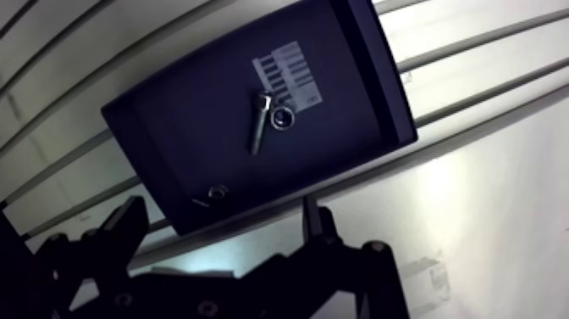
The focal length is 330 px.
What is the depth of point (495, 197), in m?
0.273
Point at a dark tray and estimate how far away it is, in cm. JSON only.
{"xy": [180, 120], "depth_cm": 24.6}
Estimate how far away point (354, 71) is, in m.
0.232
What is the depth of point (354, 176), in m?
0.274
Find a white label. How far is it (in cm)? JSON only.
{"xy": [281, 68], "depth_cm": 23.1}
